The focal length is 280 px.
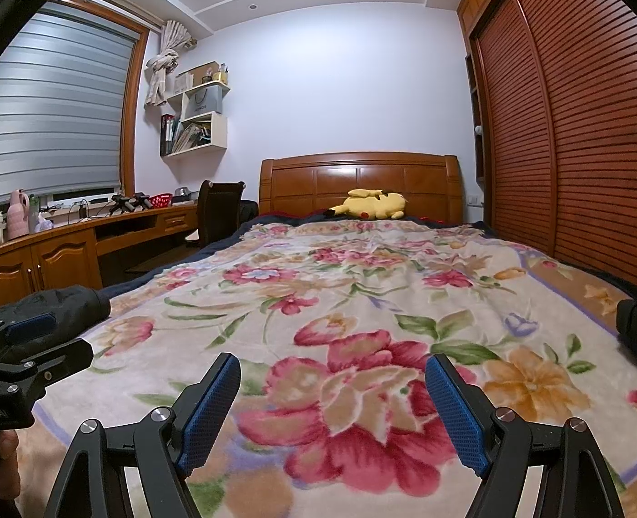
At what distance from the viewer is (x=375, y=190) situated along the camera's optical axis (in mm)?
1807

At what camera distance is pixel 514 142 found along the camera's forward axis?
42.84 inches

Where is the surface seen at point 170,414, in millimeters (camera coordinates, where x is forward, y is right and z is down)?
(69, -45, 45)

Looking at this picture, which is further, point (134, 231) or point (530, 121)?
point (134, 231)

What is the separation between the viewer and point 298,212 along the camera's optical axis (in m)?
2.005

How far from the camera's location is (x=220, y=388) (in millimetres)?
92

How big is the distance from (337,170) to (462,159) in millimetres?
905

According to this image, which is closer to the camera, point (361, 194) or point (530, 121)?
point (530, 121)

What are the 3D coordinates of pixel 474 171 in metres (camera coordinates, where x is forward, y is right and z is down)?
(1.782, 1.096, -0.651)

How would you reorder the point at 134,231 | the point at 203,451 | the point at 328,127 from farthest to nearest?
the point at 328,127
the point at 134,231
the point at 203,451

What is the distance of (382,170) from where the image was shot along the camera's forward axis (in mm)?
1888

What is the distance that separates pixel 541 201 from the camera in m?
0.896

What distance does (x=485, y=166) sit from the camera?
4.741 ft

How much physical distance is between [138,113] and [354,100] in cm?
167.4

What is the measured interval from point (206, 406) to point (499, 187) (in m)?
1.681

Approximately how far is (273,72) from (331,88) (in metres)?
0.522

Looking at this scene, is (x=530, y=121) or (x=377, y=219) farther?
(x=377, y=219)

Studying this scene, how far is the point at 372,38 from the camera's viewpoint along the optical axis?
69.99 inches

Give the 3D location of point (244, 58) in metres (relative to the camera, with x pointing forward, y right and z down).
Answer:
(1.999, -0.666, -1.746)

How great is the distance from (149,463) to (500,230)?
65.49 inches

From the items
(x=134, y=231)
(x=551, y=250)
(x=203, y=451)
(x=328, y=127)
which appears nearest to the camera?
(x=203, y=451)

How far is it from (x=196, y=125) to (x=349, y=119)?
3.947 ft

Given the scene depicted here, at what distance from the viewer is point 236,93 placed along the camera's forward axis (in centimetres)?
206.5
